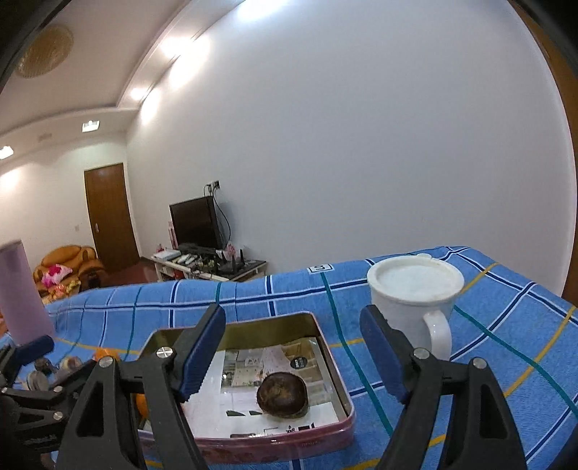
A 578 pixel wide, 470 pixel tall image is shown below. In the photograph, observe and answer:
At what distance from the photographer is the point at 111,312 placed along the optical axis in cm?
28.5

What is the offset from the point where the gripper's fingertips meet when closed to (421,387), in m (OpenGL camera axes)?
(0.040, -0.007, 0.078)

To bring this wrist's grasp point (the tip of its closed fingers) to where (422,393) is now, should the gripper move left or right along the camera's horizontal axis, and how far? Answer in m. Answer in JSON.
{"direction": "right", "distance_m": 0.039}

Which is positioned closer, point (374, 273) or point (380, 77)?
point (374, 273)

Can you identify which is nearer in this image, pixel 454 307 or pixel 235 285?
pixel 454 307

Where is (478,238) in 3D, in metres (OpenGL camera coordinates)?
(0.892, 0.051, -0.780)

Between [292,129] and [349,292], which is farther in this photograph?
[292,129]

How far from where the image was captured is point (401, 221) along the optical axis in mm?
1009

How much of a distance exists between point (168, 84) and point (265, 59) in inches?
67.33

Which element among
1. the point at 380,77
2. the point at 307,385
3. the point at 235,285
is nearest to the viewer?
the point at 307,385

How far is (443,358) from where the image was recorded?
13.1 centimetres

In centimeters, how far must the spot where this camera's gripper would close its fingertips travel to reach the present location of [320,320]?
15.7

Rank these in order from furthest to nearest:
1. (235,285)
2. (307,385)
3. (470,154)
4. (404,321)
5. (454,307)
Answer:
(470,154) → (235,285) → (454,307) → (307,385) → (404,321)

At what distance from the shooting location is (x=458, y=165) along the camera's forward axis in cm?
75.2

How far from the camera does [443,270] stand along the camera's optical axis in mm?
190

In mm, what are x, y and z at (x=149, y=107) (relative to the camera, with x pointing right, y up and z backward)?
(-2136, 2133, -2312)

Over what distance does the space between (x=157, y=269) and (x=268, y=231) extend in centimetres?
165.7

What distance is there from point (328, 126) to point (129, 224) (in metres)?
4.23

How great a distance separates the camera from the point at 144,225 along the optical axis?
319.5 centimetres

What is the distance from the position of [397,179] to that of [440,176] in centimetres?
22.5

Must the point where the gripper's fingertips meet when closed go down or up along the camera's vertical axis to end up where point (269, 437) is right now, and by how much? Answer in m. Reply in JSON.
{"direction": "down", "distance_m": 0.082}

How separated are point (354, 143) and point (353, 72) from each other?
1.423 feet

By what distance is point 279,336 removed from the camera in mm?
255

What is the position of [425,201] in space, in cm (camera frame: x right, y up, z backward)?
(64.5, 22.6, -90.8)

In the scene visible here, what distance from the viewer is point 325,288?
11.64 inches

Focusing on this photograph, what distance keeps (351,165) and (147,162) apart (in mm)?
3023

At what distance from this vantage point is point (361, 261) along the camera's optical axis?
33.0 centimetres
